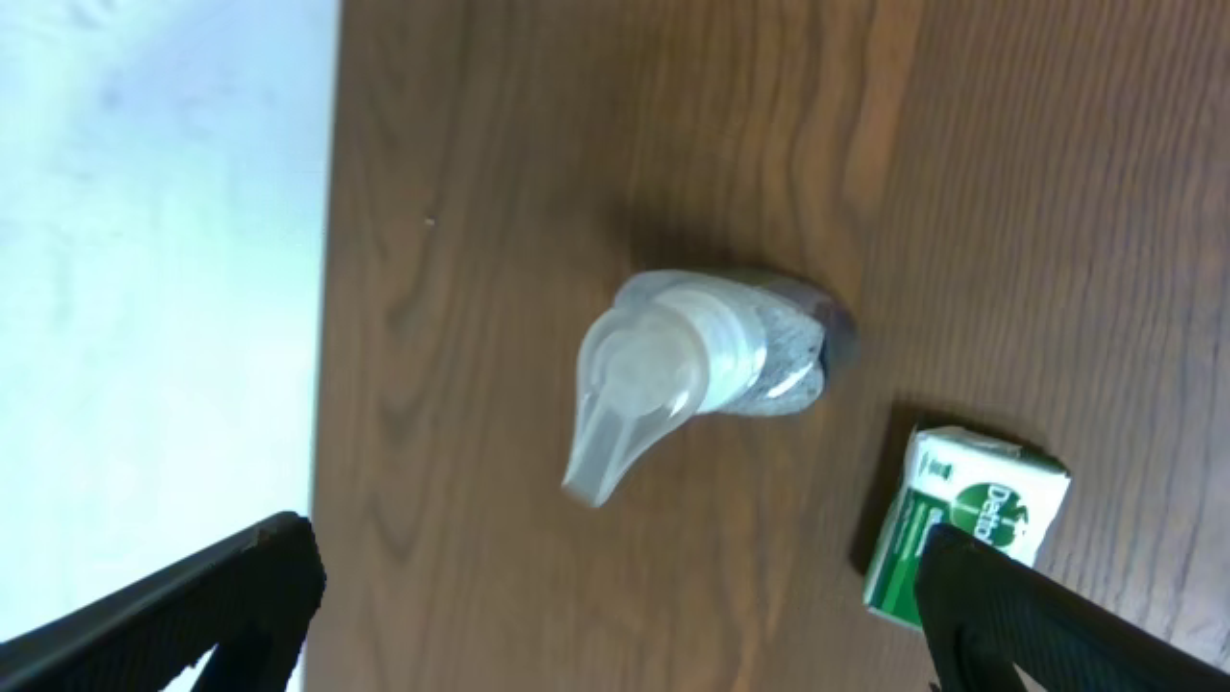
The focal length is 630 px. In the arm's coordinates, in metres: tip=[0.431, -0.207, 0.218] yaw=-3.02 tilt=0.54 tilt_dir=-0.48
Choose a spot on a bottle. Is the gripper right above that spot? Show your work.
Bottle: pixel (727, 343)
Spot straight below the gripper: (779, 402)
Gap right in the image ≈ -0.009 m
Gap up in the image ≈ 0.023 m
Image right, in the arm's axes = (cos(yaw), sin(yaw)) = (cos(-3.02), sin(-3.02)) = (-0.993, -0.121)
Image up, in the arm's axes = (-sin(yaw), cos(yaw)) = (0.121, -0.993)
Move = gap right × image right + gap up × image up = -0.009 × (-0.993, -0.121) + 0.023 × (0.121, -0.993) = (0.012, -0.022) m
New position = tip + move = (0.431, -0.207) + (0.012, -0.022) = (0.443, -0.229) m
Distance to move = √(0.012² + (-0.022)²) = 0.025 m
Lined up (within 0.02 m)? 0.025 ≥ 0.02, so no
